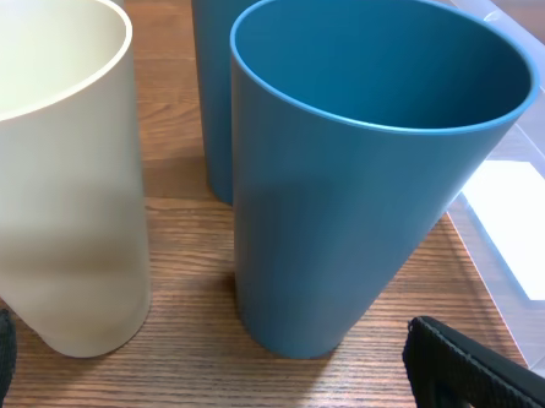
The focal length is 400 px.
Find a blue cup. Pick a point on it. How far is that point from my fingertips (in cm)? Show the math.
Where the fingertips would meet: at (210, 329), depth ≈ 9.5 cm
Blue cup: at (385, 87), depth ≈ 16.8 cm
Ahead = object depth - fingertip depth = 16.8 - 9.5 = 7.3 cm
Right of the fingertips ≈ 7.3 cm
Down from the fingertips ≈ -7.7 cm
Distance = √(ahead² + right² + down²) = √(7.3² + 7.3² + (-7.7)²) = 12.9 cm
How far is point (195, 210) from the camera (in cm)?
29.3
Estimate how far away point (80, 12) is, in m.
0.152
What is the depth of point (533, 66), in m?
0.112
